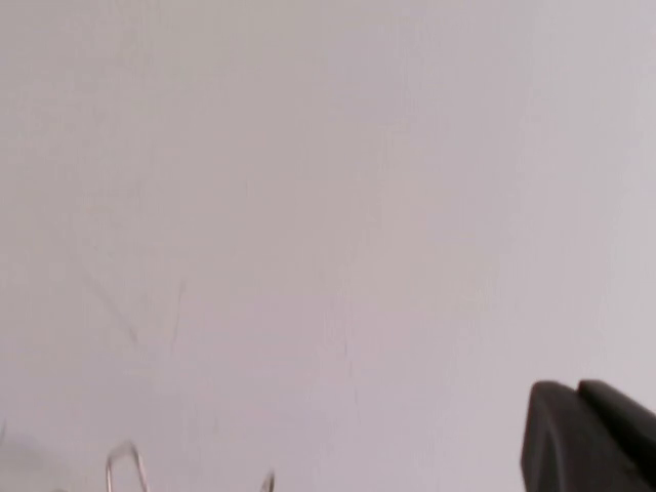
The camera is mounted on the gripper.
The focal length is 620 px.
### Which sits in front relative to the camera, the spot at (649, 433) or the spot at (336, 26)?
The spot at (649, 433)

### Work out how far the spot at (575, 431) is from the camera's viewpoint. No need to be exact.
95 mm

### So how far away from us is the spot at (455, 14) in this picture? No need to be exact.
347 mm

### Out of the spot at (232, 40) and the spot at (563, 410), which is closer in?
The spot at (563, 410)

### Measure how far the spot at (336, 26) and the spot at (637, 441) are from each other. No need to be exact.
297 mm

